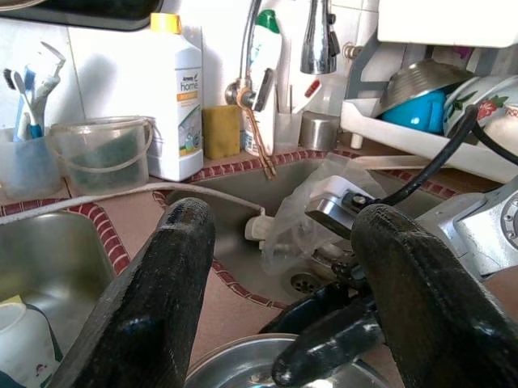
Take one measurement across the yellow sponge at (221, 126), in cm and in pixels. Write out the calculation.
True span ~ 9.1 cm
Edges: (221, 106), (221, 157)
Span in pixels = 157 - 106 = 51 px
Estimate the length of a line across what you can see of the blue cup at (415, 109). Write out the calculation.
True span ~ 9.2 cm
Edges: (393, 108), (442, 112)
Span in pixels = sqrt((442 - 393)**2 + (112 - 108)**2) = 49 px
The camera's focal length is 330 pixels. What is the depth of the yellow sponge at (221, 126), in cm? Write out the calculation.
Distance = focal length * true span / span in pixels = 330 * 9.1 / 51 = 58.9 cm
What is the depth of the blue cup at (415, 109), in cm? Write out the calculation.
Distance = focal length * true span / span in pixels = 330 * 9.2 / 49 = 62.0 cm
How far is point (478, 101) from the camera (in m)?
0.56
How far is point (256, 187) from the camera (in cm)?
60.8
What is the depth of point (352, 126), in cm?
67.3
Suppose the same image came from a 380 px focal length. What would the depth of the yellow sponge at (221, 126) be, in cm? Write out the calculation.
Distance = focal length * true span / span in pixels = 380 * 9.1 / 51 = 67.8 cm
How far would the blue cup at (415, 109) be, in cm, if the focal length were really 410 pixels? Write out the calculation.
Distance = focal length * true span / span in pixels = 410 * 9.2 / 49 = 77.0 cm
